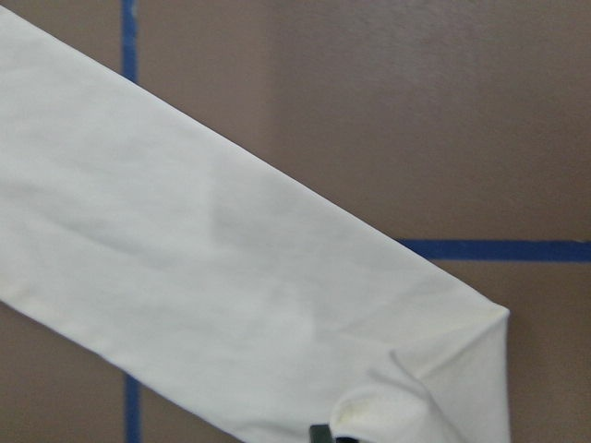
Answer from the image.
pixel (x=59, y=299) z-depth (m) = 0.250
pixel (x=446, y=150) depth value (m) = 0.209
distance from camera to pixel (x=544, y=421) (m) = 0.199
